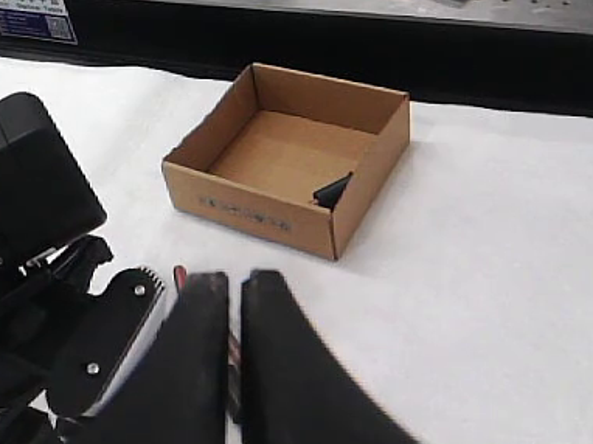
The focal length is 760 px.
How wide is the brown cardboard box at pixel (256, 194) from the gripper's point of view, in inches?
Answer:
about 6.2 inches
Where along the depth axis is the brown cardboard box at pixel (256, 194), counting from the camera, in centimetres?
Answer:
about 54.5 centimetres
